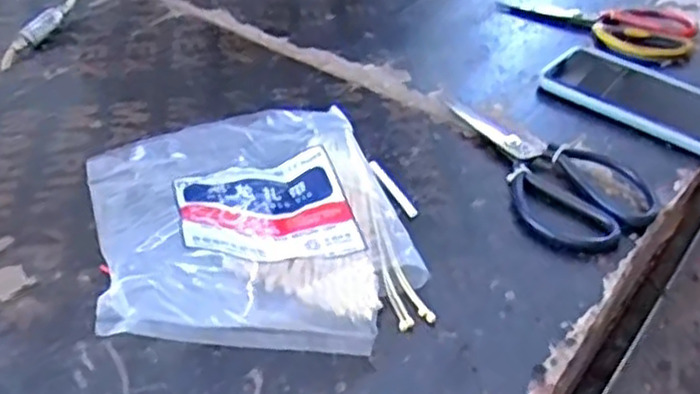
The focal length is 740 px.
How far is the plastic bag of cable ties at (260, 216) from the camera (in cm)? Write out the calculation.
Edge pixels: (95, 312), (435, 315)
Real size ≈ 23.1 cm
Size in pixels = √((435 − 95)² + (315 − 312)²) = 340 px
Distance from the camera = focal length × real size ÷ size in pixels = 740 × 23.1 ÷ 340 = 50.3 cm
